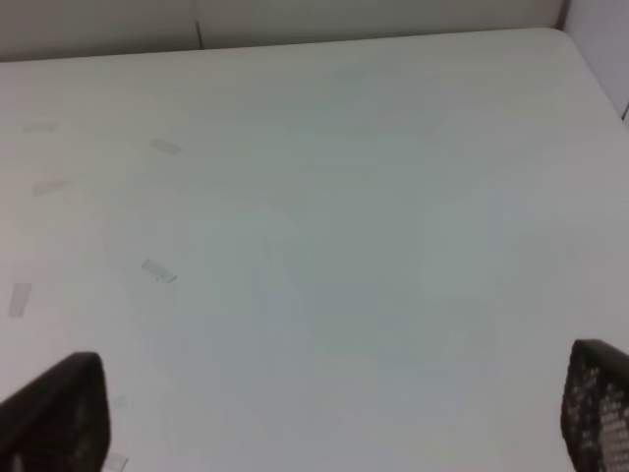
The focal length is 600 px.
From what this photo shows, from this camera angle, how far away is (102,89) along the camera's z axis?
63.6 centimetres

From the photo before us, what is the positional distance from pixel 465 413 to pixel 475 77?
1.234 feet

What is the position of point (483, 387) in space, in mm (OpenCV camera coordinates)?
(112, 101, 405)

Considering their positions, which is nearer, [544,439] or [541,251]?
[544,439]

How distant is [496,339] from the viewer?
42.8 centimetres

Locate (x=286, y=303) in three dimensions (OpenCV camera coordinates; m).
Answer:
(-0.023, 0.051, 0.454)

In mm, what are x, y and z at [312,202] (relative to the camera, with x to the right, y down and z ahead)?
(-4, -30, 522)

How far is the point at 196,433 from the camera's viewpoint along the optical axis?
1.279 ft

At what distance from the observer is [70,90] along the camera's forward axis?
2.088 ft

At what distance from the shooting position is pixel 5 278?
477 millimetres

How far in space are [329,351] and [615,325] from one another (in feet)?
0.674

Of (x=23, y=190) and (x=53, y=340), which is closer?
(x=53, y=340)

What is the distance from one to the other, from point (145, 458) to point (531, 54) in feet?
1.813

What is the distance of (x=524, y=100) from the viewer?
60.4 cm

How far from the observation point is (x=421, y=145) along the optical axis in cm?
56.5

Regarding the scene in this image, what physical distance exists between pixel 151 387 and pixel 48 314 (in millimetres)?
108

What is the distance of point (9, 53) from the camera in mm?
675

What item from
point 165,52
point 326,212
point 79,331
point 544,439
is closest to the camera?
point 544,439

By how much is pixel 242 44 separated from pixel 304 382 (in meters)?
0.430

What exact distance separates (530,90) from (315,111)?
21.9 centimetres

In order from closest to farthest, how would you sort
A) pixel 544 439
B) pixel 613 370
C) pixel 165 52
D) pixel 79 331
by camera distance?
1. pixel 613 370
2. pixel 544 439
3. pixel 79 331
4. pixel 165 52

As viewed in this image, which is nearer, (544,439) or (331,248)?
(544,439)

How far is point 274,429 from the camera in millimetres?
390
